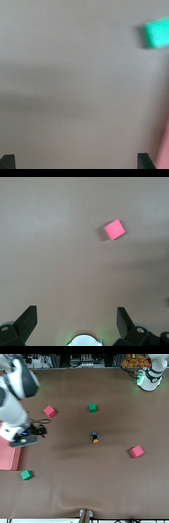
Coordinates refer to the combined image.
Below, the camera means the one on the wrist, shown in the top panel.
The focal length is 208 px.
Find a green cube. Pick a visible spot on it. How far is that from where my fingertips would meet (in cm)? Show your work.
Where the fingertips would meet: at (76, 156), depth ≈ 16.4 cm
Green cube: at (161, 32), depth ≈ 39.4 cm
Ahead = object depth - fingertip depth = 39.4 - 16.4 = 23.0 cm
Right of the fingertips ≈ 14.7 cm
Down from the fingertips ≈ -15.3 cm
Total distance = √(ahead² + right² + down²) = √(23.0² + 14.7² + (-15.3)²) = 31.3 cm
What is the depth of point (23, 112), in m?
0.47
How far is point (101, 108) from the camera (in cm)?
46.3
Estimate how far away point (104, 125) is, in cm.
46.7
